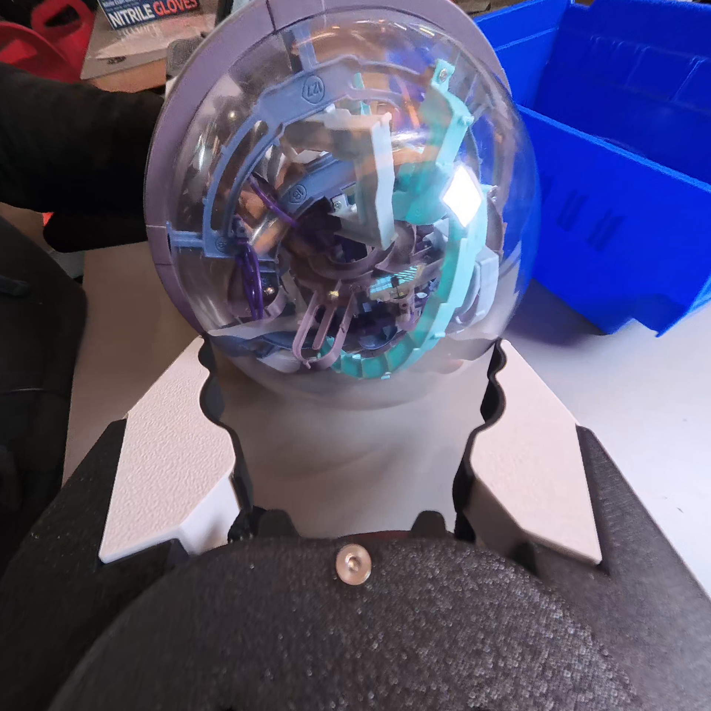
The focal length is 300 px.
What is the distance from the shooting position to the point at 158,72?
0.54 m

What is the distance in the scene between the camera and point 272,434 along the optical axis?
7.65 inches

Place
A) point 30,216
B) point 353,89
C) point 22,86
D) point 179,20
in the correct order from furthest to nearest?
point 179,20 → point 30,216 → point 22,86 → point 353,89

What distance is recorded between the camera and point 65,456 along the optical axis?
0.20 m

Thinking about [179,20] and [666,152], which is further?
[179,20]

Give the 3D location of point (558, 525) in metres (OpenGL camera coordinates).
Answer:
(0.040, -0.034, -0.059)

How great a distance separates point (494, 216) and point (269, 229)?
71 millimetres

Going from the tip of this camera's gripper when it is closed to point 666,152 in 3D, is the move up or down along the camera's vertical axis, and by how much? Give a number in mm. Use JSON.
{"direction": "up", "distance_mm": 171}

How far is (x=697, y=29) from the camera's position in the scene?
0.23 m

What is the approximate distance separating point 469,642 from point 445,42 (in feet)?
0.45

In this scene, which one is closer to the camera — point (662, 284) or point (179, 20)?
point (662, 284)

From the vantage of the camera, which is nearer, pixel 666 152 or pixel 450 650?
pixel 450 650

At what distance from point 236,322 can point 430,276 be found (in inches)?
2.82

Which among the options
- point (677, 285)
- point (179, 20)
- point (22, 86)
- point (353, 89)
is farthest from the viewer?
point (179, 20)

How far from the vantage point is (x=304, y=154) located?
0.09 metres

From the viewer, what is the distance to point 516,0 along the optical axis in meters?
2.95

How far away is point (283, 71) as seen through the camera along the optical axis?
0.08 metres

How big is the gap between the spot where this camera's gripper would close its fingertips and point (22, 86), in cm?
38.4

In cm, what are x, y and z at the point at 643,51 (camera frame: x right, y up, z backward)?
(25.0, 26.4, -25.9)

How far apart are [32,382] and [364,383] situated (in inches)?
9.87

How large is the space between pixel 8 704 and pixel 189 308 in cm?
10.0

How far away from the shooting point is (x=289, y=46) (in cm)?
8.1

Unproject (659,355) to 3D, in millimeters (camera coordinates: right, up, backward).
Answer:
(198, 0, -194)

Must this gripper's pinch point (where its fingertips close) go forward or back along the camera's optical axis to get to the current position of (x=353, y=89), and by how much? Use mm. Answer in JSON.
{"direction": "back", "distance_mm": 72}

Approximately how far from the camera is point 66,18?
36.49 inches

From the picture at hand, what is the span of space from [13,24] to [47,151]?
2.504ft

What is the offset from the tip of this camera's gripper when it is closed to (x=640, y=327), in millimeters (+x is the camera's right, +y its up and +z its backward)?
(196, 5, -53)
